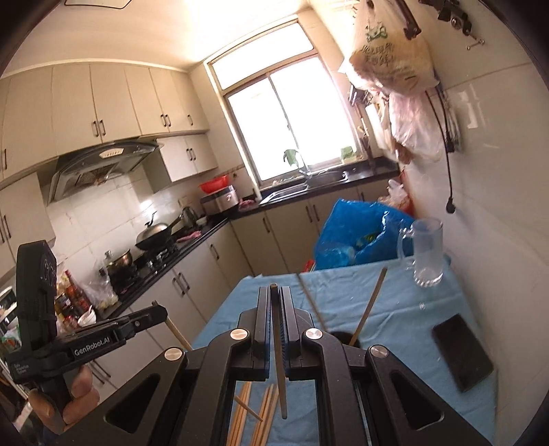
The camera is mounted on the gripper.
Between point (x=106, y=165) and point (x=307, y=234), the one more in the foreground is point (x=106, y=165).
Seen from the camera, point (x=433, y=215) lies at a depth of 73.4 centimetres.
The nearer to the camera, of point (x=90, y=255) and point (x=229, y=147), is point (x=90, y=255).
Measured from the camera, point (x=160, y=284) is 110.5 centimetres away.
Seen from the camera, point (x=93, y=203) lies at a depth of 117.6 centimetres.
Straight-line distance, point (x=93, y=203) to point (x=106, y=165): 37.9 centimetres.
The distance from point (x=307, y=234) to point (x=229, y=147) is 129.3 centimetres.
